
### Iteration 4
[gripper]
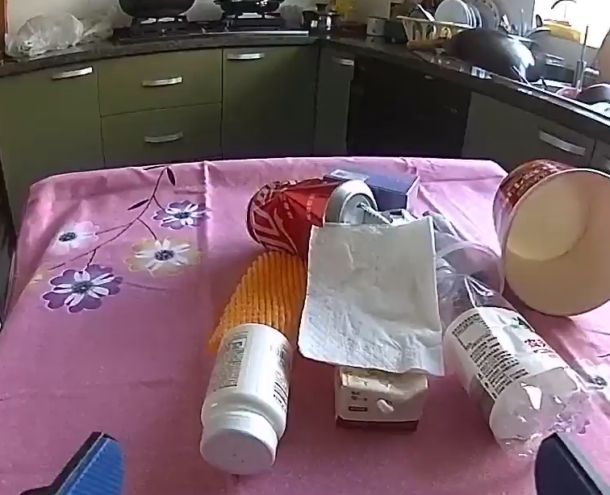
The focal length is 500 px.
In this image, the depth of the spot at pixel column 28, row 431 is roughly 0.3 metres.

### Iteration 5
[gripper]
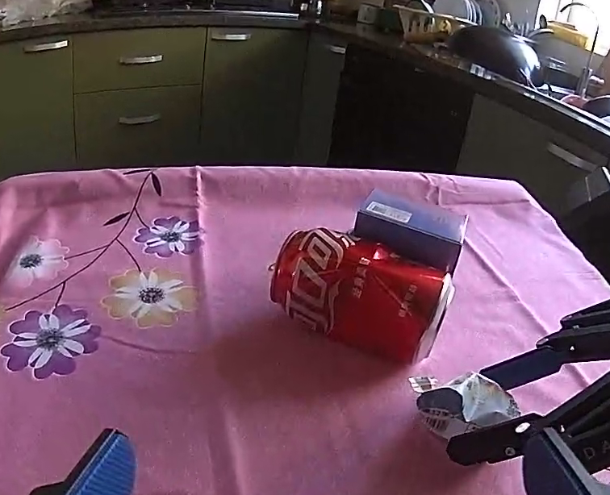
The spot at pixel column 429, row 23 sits 1.5 metres from the camera.
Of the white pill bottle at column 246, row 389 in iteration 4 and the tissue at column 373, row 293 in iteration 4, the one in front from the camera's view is the white pill bottle.
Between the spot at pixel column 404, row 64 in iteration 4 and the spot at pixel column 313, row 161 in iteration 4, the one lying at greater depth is the spot at pixel column 404, row 64 in iteration 4.
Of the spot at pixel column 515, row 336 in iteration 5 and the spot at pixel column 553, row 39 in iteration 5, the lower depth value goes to the spot at pixel column 515, row 336 in iteration 5.
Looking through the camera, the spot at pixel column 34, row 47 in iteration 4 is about 1.6 metres away.
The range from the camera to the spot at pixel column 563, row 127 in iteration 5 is 0.9 metres.
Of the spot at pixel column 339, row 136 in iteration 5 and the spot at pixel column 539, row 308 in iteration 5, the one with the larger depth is the spot at pixel column 339, row 136 in iteration 5.
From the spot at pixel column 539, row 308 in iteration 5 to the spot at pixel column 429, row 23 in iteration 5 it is 1.4 metres.
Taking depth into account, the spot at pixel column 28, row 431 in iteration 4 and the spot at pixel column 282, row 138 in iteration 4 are 1.9 metres apart.
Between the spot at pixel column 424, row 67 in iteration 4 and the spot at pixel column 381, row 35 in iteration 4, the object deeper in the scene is the spot at pixel column 381, row 35 in iteration 4.
